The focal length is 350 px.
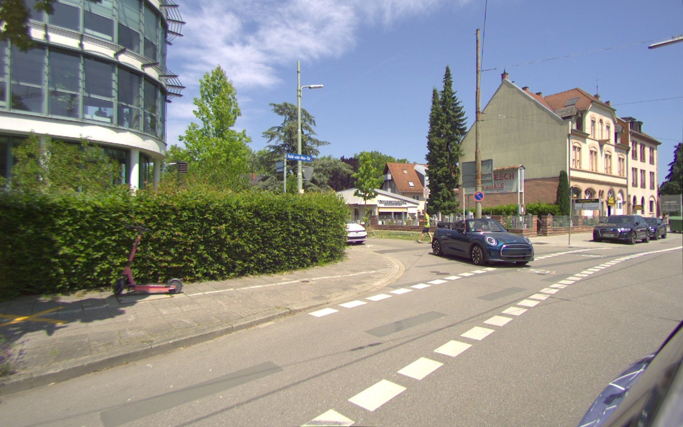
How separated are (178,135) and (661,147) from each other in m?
62.2

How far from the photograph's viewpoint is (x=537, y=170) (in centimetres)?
3621

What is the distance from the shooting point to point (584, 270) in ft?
31.0

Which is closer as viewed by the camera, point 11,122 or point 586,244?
point 11,122

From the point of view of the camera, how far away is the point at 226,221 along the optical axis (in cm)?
782

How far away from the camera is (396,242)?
59.1 feet

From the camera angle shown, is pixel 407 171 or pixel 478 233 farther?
pixel 407 171

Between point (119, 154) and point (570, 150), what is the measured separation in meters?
37.0

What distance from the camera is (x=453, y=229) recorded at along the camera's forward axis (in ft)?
40.4

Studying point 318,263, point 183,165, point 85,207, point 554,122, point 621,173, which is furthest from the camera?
point 621,173

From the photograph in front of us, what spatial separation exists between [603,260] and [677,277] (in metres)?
3.35

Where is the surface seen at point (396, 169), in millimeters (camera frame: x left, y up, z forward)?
(-11768, 7632, 69653)

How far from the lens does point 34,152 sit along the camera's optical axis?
9569 mm

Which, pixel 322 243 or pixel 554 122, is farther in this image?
pixel 554 122

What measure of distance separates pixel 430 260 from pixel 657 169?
55561mm

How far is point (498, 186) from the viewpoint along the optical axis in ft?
81.2

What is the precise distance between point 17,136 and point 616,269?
1941 centimetres

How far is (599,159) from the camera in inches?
1487

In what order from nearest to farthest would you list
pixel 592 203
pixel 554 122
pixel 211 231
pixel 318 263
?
pixel 211 231 → pixel 318 263 → pixel 592 203 → pixel 554 122

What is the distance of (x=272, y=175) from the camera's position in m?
70.3

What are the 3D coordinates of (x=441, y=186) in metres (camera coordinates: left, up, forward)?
(-12.89, 2.72, 43.59)

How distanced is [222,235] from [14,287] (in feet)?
11.3

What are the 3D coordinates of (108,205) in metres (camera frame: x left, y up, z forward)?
(4.23, 0.08, 6.53)
